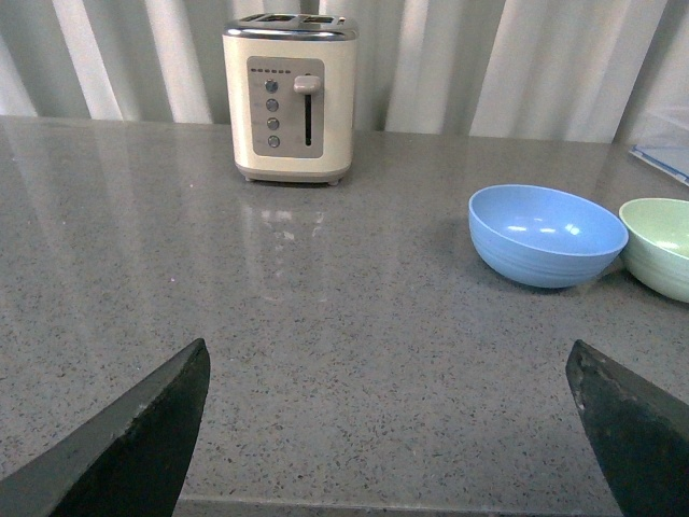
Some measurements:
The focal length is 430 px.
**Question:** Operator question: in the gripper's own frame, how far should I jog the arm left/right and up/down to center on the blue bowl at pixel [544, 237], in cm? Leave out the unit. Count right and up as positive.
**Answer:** (19.3, -12.2)

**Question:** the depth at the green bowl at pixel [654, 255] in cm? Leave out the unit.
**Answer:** 35.3

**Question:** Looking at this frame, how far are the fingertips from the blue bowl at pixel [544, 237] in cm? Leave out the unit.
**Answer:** 38.4

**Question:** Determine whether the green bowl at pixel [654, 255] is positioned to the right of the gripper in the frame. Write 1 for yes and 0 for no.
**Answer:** 1

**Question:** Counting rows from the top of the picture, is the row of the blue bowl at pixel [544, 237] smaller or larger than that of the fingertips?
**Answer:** smaller

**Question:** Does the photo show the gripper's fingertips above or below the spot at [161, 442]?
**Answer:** above

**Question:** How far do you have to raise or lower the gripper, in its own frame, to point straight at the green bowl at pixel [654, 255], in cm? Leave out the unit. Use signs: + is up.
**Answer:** -10.1

